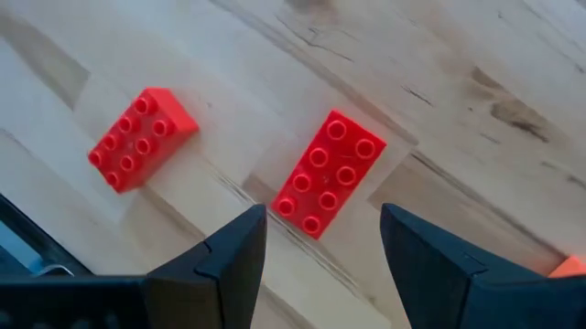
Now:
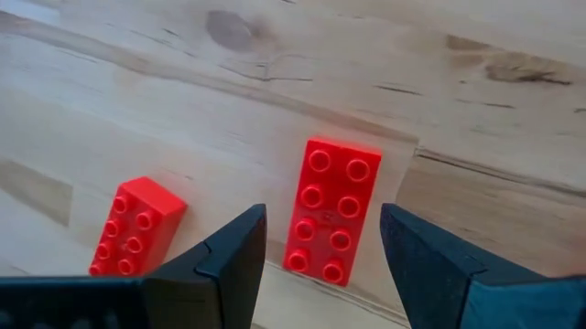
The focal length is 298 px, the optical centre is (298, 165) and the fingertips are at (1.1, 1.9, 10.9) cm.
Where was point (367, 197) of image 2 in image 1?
[363, 173]
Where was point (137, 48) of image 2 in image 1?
out of view
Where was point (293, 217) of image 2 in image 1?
[295, 168]
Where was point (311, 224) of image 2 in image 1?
[309, 179]
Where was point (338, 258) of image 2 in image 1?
[320, 214]
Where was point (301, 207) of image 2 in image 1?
[306, 163]
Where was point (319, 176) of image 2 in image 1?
[330, 143]
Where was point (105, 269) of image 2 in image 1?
[106, 159]
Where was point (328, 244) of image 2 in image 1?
[316, 200]
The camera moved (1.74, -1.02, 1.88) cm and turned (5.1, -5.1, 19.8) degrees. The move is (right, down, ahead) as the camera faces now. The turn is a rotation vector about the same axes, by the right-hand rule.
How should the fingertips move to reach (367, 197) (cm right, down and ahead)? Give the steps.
Same point in image 1: (363, 173)
Lens distortion: small
Without the rotation = (363, 173) rotated by (-5.1, 5.1, -19.8) degrees = (395, 172)
Disparity in x = 395 - 367 = 28 px
Pixels from centre = 395 - 298 = 97 px
Depth = (focal length × move right - pixels from centre × move ahead) / disparity = (298 × 1.74 - 97 × 1.88) / 28 = (518.52 - 182.36) / 28 = 336.16 / 28 = 12.0 cm
Right of the camera = (x - centre x) × depth / focal length = (367 - 298) × 12.0 / 298 = 2.8 cm
Down from the camera = (y - centre y) × depth / focal length = (197 - 165) × 12.0 / 298 = 1.3 cm
Offset = (right, down, depth) - fingertips = (2.8, 1.3, 12.0) - (1.1, 1.9, 10.9) = (1.7, -0.6, 1.1) cm
If I closed now, would that point be between the fingertips? maybe
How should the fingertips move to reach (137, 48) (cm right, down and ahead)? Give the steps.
Same point in image 1: out of view, so can't triangulate
Estimated depth ≈ 15.8 cm
Right of the camera = (x - centre x) × depth / focal length = (137 - 298) × 15.8 / 298 = -8.5 cm
Down from the camera = (y - centre y) × depth / focal length = (48 - 165) × 15.8 / 298 = -6.2 cm
Offset = (right, down, depth) - fingertips = (-8.5, -6.2, 15.8) - (1.1, 1.9, 10.9) = (-9.6, -8.1, 4.9) cm
If I closed now, would that point be between the fingertips? no
